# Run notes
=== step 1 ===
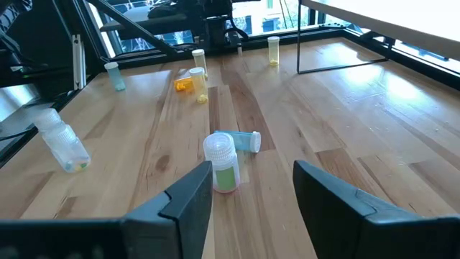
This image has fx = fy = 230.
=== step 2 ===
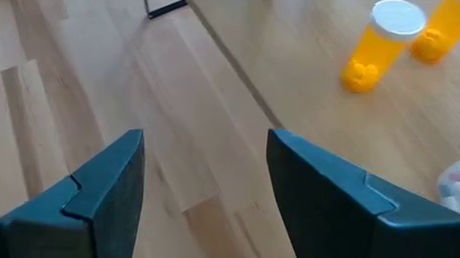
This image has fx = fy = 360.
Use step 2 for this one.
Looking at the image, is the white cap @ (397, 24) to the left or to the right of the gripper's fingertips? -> right
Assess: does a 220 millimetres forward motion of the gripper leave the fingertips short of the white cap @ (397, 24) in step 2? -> no
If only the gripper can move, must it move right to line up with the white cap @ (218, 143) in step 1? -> no
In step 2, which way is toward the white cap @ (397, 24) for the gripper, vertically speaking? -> up
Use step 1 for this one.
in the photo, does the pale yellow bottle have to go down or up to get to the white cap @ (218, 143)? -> down
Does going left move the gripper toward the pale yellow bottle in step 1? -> yes
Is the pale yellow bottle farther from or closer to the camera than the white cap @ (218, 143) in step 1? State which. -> farther
